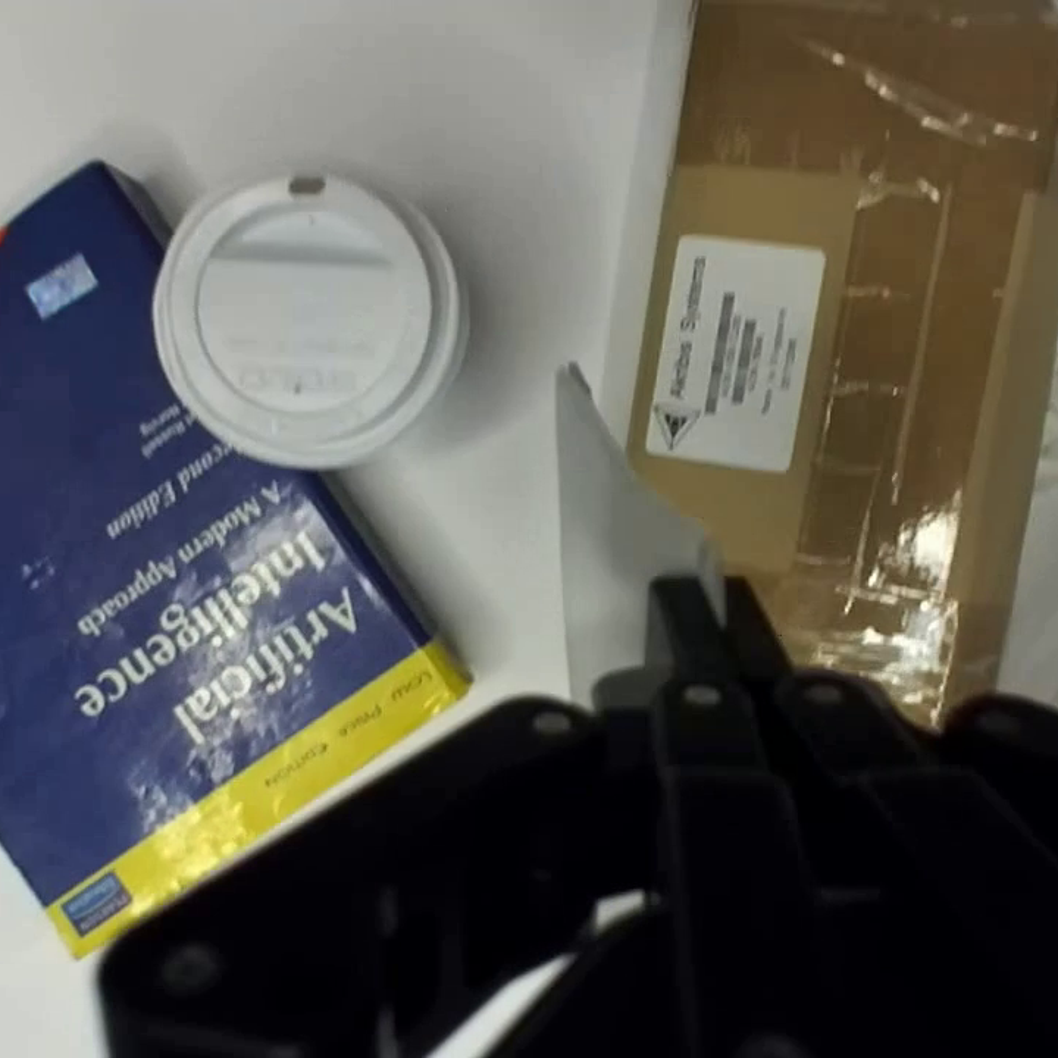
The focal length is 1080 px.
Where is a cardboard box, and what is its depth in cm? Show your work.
Pixel: (894, 115)
Edge pixels: (649, 298), (1051, 372)
Size in pixels = √((1051 - 649)² + (372 - 298)²) = 409 px
Physical size ≈ 14.4 cm
Depth = focal length · physical size / size in pixels = 1080 · 14.4 / 409 = 38.0 cm
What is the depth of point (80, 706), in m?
0.403
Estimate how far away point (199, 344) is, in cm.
31.3
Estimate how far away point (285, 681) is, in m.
0.400
